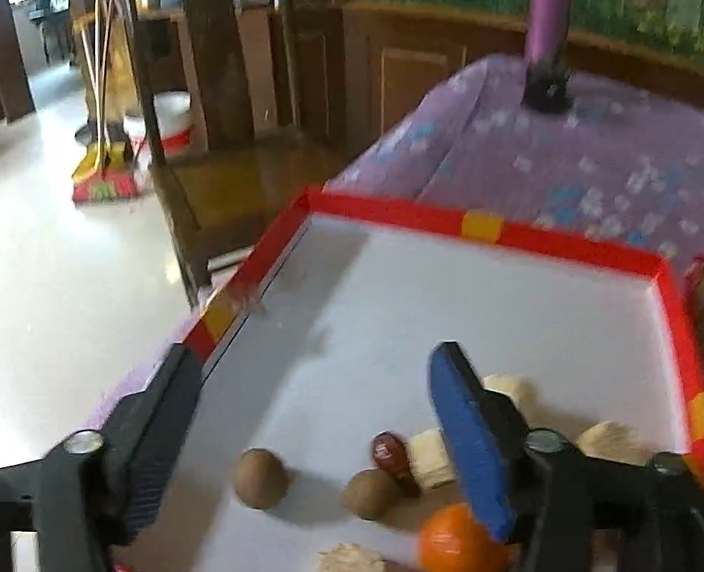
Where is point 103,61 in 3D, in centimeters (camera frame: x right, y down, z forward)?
(-102.3, -91.1, 152.5)

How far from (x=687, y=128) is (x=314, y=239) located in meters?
0.62

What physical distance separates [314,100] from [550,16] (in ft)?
3.61

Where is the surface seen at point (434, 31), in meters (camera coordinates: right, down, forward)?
(0.272, -0.779, 1.252)

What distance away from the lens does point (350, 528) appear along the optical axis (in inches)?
6.60

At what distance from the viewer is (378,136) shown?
155.7 cm

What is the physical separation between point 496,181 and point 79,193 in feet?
6.16

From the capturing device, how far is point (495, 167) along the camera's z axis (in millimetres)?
415

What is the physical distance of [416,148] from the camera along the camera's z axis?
42.4cm

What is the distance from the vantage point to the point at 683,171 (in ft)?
1.41

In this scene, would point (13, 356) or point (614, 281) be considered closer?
point (614, 281)

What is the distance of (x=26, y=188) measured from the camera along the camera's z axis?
187.3 cm

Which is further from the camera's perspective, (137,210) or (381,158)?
(137,210)

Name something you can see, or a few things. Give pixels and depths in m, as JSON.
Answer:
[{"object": "dark red date", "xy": [387, 450], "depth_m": 0.179}, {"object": "red-edged tray", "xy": [486, 227], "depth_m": 0.289}]

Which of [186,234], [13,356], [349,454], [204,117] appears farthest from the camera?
[13,356]

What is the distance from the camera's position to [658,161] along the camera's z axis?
1.464ft

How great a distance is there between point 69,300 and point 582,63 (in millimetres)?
1791

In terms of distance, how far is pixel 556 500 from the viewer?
0.06 m
